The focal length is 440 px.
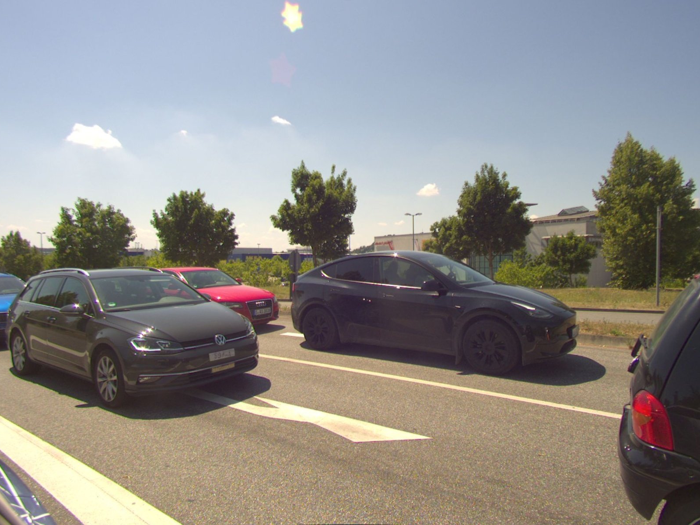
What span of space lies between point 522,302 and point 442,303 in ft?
3.36

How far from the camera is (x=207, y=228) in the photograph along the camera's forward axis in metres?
36.8

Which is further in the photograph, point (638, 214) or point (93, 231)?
point (93, 231)

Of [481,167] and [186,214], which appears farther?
[186,214]

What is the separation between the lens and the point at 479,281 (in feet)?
24.0

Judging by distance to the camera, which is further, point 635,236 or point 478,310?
point 635,236

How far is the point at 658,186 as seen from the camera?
22.8 metres

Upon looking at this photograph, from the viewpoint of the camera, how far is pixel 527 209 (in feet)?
94.9

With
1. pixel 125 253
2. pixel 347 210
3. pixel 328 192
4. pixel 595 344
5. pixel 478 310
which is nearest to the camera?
pixel 478 310

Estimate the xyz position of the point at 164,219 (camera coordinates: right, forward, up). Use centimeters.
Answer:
(-1544, 3639, 350)

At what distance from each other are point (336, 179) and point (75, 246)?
2646 cm

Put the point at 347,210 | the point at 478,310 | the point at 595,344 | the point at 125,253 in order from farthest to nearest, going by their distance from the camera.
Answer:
1. the point at 125,253
2. the point at 347,210
3. the point at 595,344
4. the point at 478,310

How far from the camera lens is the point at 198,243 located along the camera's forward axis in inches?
1484

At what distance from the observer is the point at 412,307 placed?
634 cm

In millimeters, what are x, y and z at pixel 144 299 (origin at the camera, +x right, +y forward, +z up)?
(-3026, 6439, -533)

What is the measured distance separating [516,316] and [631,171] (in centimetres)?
2304

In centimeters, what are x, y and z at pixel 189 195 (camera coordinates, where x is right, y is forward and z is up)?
(-1373, 3742, 558)

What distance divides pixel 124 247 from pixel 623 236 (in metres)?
40.0

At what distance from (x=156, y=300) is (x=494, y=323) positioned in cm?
480

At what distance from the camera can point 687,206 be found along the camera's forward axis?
71.8 ft

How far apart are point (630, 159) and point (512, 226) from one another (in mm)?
8943

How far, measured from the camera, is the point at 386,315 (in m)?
6.59

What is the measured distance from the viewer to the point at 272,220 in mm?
28887
